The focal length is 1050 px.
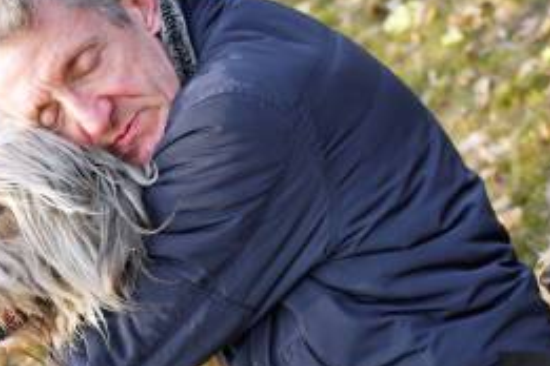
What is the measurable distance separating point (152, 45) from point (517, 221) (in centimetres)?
237

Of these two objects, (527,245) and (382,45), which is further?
(382,45)

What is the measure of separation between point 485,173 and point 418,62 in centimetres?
184

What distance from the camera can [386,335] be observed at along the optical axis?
311 cm

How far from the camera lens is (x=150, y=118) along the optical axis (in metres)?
3.42

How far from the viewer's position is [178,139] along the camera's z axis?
3.16m

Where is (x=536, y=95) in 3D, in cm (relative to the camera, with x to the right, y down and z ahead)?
(151, -51, 602)

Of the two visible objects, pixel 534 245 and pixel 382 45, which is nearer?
pixel 534 245

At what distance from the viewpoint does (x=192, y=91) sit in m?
3.15

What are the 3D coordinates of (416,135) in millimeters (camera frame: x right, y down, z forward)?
(462, -155, 3437)

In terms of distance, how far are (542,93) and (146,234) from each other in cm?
345

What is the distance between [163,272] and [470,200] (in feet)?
3.41

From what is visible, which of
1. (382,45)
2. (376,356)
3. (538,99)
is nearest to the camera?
(376,356)

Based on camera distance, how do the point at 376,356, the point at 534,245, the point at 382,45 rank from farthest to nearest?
the point at 382,45 > the point at 534,245 > the point at 376,356

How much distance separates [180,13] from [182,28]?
0.06m

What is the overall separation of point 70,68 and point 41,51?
98 millimetres

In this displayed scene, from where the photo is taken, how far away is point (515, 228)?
5079mm

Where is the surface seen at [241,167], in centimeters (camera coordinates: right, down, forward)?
(-9, -4, 303)

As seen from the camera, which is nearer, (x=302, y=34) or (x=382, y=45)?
(x=302, y=34)

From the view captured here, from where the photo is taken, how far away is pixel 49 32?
131 inches

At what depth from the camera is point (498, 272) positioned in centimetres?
332

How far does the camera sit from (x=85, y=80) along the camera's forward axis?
3.36 metres

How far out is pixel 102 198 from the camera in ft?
10.7
